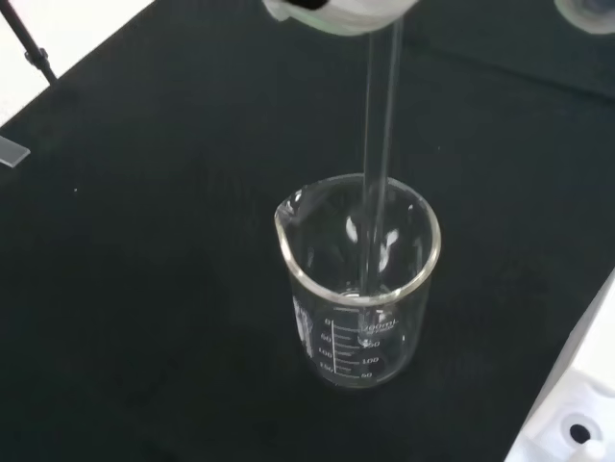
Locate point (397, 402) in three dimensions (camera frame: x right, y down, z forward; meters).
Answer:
(0.045, 0.088, 0.303)

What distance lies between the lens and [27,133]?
437 millimetres

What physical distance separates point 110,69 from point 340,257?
29.5 centimetres

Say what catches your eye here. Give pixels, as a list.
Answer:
- beaker (354,289)
- glass rod (376,184)

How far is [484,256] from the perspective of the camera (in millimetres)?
354

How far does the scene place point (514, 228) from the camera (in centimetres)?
36.6

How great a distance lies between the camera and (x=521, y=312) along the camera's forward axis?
1.085 ft

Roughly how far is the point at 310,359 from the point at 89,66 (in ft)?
1.051

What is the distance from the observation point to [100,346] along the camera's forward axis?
330 millimetres

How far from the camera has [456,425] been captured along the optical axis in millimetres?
295

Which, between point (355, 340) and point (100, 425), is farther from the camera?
point (100, 425)

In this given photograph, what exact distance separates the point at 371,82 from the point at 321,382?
0.242 meters

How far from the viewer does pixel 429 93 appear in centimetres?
44.4

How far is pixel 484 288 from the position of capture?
0.341m

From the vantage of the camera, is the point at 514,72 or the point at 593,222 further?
the point at 514,72

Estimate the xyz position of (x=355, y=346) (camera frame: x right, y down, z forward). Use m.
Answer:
(0.020, 0.051, 0.260)

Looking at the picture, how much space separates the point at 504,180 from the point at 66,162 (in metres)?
0.302

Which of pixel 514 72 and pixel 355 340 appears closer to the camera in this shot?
pixel 355 340
